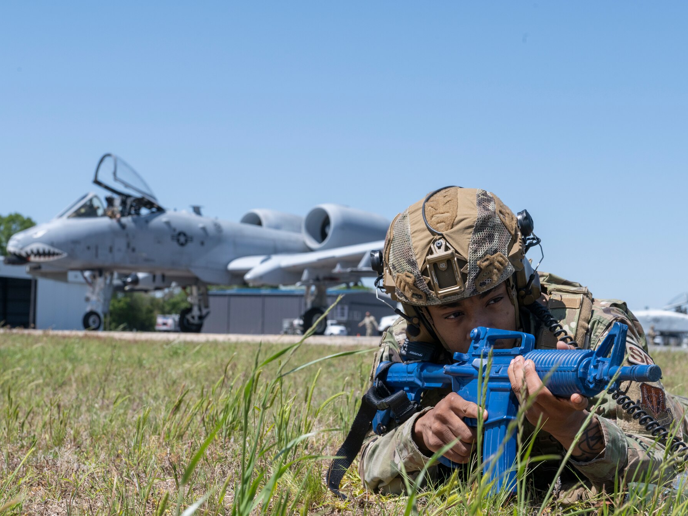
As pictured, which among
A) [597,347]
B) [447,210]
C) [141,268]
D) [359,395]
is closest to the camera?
[597,347]

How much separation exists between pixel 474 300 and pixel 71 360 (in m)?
5.53

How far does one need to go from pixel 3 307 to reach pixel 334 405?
4313 cm

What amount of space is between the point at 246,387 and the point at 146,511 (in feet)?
2.13

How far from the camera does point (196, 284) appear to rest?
20.4 metres

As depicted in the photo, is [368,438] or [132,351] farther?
[132,351]

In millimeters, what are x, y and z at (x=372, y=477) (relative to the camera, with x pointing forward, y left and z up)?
(1998, -94, -735)

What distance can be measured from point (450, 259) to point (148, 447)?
149 cm

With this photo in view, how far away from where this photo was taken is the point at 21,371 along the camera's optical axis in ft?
16.8

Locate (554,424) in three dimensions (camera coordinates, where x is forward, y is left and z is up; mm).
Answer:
(1528, -537, -424)

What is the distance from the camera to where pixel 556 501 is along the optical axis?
174cm

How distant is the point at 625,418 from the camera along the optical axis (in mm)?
1891

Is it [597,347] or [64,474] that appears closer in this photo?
[597,347]

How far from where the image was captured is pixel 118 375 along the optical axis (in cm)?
502

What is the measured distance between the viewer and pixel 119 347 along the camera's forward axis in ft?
27.6

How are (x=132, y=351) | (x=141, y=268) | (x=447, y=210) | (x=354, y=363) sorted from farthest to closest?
(x=141, y=268), (x=132, y=351), (x=354, y=363), (x=447, y=210)

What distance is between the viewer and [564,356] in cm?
143

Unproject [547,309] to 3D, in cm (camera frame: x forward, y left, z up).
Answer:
(212, -72, -18)

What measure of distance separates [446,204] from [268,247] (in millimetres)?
19523

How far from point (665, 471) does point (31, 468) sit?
2174 millimetres

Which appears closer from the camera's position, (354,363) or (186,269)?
(354,363)

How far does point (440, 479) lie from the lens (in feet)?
6.99

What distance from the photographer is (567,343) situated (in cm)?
187
